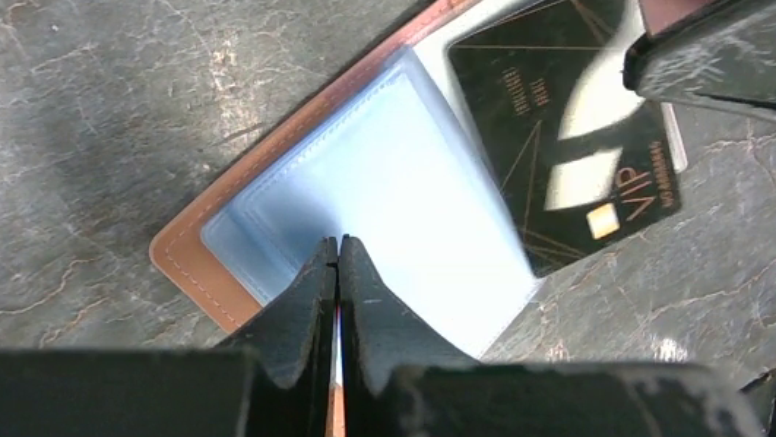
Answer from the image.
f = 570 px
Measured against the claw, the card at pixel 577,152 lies right.
